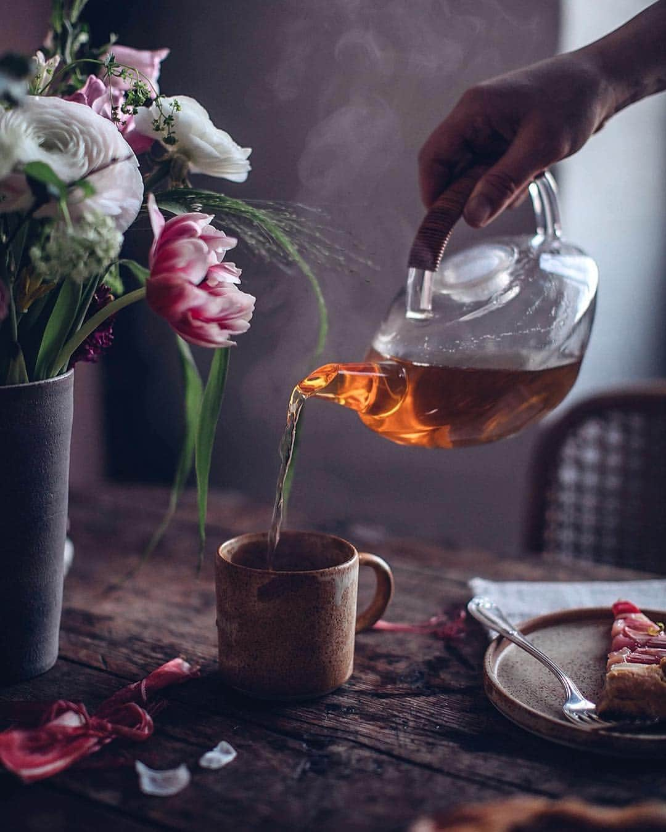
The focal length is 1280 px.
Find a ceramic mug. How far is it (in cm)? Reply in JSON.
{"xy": [291, 613], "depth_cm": 70.0}
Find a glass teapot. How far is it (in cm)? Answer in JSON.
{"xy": [473, 334], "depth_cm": 77.3}
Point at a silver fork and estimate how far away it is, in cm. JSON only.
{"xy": [568, 685], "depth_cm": 70.3}
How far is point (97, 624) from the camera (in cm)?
82.7
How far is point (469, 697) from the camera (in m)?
0.73
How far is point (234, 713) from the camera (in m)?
0.71
